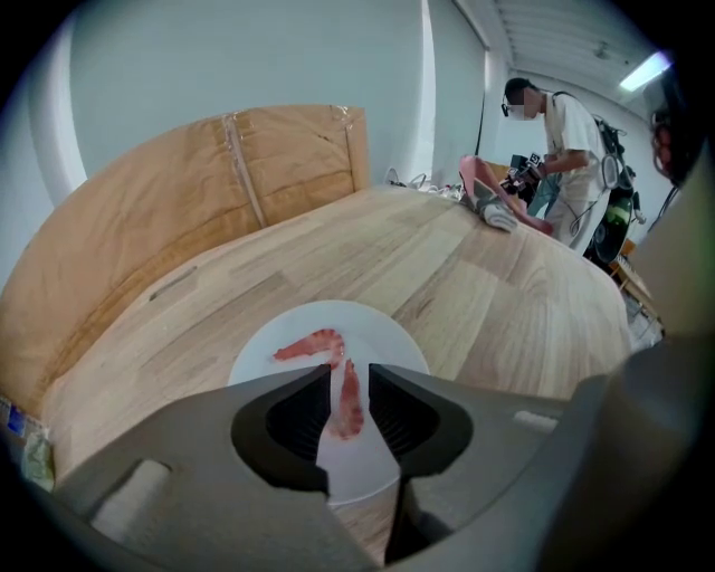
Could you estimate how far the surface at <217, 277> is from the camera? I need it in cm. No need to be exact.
22 cm, roughly.
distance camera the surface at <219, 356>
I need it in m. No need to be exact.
0.13 m.
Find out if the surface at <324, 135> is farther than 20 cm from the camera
yep
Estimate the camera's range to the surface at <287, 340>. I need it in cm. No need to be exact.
I'd say 14 cm.
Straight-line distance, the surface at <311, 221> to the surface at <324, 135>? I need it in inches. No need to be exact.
About 11 in, straight-line.
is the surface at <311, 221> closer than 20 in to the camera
yep
